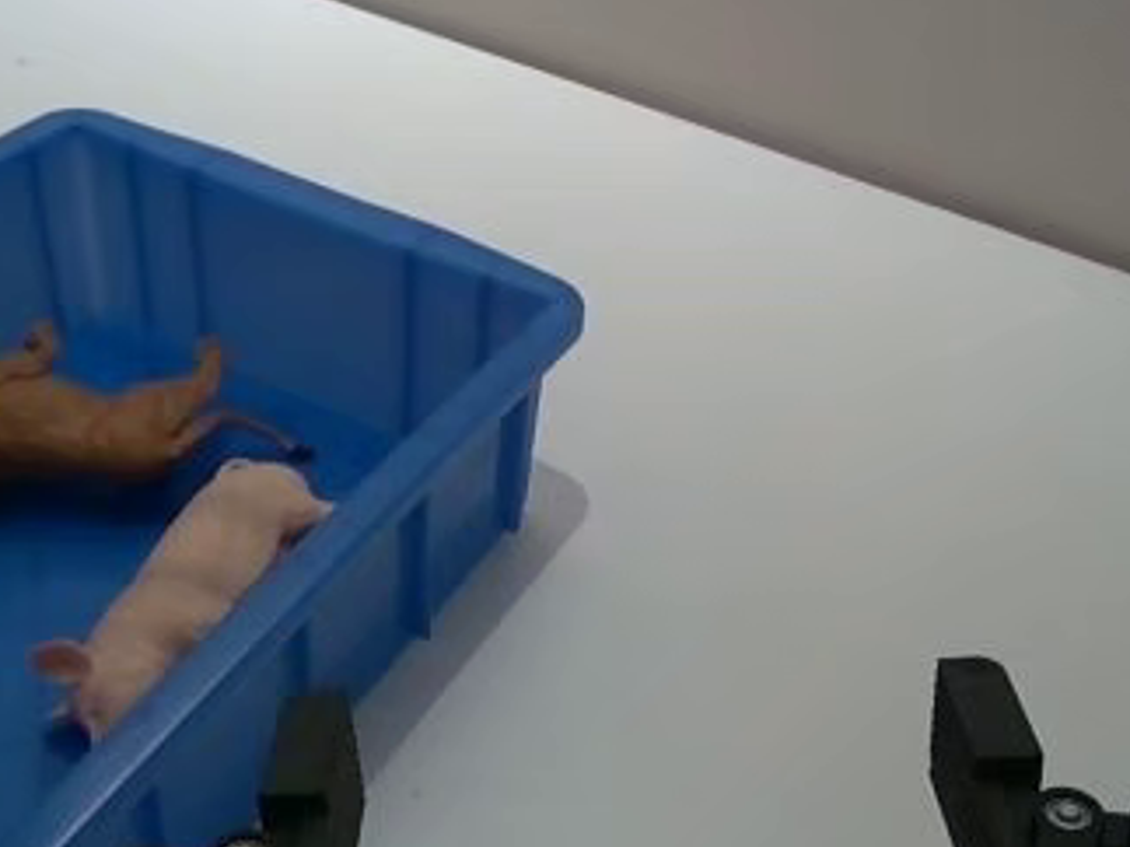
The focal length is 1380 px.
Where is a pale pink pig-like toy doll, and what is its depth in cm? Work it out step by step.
Pixel: (250, 509)
Opposite edges: (70, 692), (292, 470)
Size in pixels = √((292 − 70)² + (692 − 470)²) = 314 px
True size ≈ 7.8 cm
Distance = focal length × true size ÷ size in pixels = 1380 × 7.8 ÷ 314 = 34.3 cm
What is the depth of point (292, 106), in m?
0.575
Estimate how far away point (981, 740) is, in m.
0.154
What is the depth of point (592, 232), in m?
0.523
